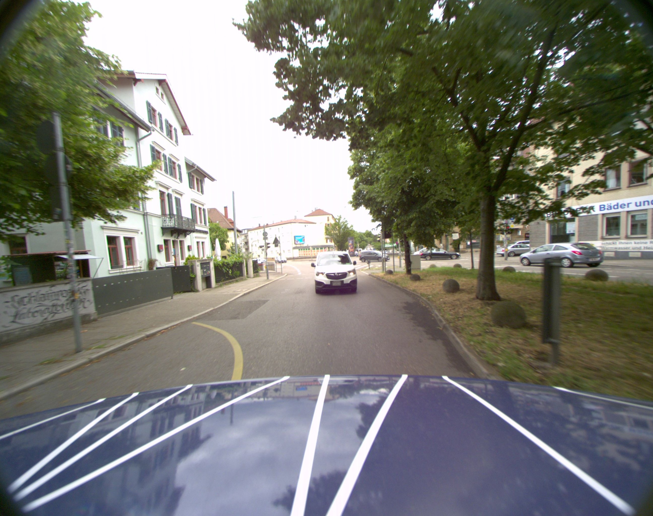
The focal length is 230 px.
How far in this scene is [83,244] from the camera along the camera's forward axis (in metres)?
10.5

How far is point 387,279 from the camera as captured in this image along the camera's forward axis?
1292cm

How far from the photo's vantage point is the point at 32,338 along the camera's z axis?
5.01 m

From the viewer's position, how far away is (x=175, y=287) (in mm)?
11039

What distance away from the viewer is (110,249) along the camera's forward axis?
12.5m

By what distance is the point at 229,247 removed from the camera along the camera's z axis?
5685 centimetres

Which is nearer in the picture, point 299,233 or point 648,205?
point 648,205

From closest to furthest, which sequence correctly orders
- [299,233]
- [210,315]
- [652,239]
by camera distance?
[210,315], [652,239], [299,233]

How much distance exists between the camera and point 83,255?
34.2 ft

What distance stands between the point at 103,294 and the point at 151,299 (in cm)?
182

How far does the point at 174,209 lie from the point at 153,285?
480 inches

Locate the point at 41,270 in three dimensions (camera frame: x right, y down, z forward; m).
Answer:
(-11.18, 0.40, 8.97)

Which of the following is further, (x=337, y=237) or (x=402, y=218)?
(x=337, y=237)

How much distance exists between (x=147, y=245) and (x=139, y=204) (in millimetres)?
9281

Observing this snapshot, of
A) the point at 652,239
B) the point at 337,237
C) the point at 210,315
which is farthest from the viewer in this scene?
the point at 337,237

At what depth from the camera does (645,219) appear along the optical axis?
47.1 feet

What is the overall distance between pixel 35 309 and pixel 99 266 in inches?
307

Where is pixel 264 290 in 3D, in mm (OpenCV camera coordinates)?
(-3494, 1664, 12632)

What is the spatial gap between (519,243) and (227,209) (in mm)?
60869

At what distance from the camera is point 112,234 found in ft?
40.3

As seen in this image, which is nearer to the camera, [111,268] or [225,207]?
[111,268]

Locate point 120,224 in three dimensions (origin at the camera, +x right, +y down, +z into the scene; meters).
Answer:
(-6.44, -1.13, 7.13)

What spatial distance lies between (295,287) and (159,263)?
9.61 meters
